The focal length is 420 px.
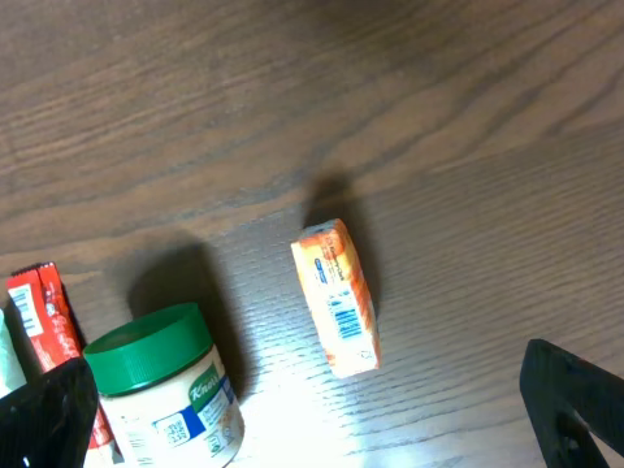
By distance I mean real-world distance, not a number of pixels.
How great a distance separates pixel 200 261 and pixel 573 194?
22.7 centimetres

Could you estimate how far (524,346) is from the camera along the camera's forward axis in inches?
10.33

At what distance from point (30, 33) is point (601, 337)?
39.3cm

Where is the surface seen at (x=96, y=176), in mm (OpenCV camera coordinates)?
(-134, -36, 257)

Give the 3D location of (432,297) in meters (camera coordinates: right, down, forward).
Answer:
(0.073, 0.038, 0.260)

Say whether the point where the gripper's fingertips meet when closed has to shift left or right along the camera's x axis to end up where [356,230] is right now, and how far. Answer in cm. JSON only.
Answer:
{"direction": "right", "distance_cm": 3.0}

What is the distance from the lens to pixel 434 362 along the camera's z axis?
0.871 ft

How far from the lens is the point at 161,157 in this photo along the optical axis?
25.5 centimetres

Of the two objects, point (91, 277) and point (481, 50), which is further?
point (91, 277)

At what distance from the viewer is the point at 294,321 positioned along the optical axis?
0.265 m

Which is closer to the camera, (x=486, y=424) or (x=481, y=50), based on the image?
(x=481, y=50)

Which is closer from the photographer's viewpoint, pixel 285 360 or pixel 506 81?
pixel 506 81

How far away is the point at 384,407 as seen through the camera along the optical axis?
0.888 feet

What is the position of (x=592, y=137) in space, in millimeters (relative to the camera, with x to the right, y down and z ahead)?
(161, -56, 245)

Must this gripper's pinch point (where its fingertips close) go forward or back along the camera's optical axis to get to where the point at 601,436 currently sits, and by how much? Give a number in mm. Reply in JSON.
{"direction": "back", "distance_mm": 23}

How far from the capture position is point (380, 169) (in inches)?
9.90

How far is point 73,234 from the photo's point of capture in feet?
0.862

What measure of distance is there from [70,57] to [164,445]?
229 millimetres

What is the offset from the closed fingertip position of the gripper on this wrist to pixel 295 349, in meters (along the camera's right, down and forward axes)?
(-0.007, 0.038, 0.173)

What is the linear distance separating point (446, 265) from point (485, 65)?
0.386 feet

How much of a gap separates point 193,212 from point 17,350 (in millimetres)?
154

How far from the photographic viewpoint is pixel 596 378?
0.245 feet

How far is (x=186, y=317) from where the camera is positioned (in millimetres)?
222

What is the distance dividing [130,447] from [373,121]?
21.9 centimetres

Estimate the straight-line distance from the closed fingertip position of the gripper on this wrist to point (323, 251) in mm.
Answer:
114
